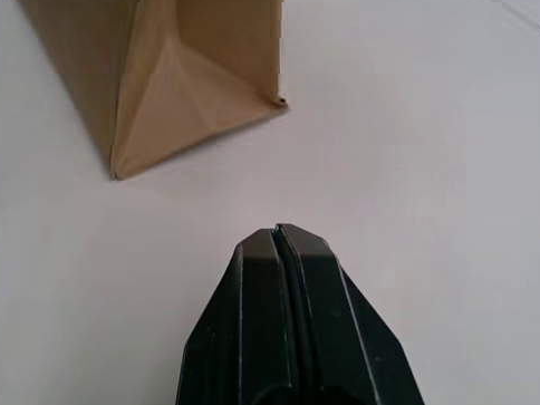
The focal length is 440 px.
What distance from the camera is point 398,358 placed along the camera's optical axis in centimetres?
6.2

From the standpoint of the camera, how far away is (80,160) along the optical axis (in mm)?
190

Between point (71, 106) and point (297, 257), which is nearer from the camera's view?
point (297, 257)

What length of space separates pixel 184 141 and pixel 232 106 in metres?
0.028

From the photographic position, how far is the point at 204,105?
0.189 metres

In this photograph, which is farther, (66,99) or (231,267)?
(66,99)

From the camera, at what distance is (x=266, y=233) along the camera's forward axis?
8.8cm

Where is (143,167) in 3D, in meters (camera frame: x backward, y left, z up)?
(-0.185, 0.054, 0.015)

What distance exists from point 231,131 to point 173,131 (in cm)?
3.0

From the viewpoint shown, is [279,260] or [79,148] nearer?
[279,260]

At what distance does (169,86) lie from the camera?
0.590 feet

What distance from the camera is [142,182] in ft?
0.607

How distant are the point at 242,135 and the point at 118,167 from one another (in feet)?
0.187

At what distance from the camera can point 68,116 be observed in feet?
0.677

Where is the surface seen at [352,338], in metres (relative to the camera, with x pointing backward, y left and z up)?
(-0.062, -0.011, -0.019)

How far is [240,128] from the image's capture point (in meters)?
0.203

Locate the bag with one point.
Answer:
(163, 31)
